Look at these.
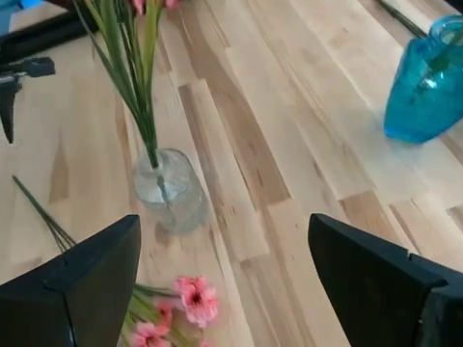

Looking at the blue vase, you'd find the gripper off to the left in this shot.
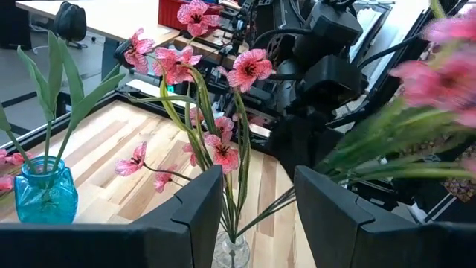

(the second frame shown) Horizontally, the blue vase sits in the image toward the left.
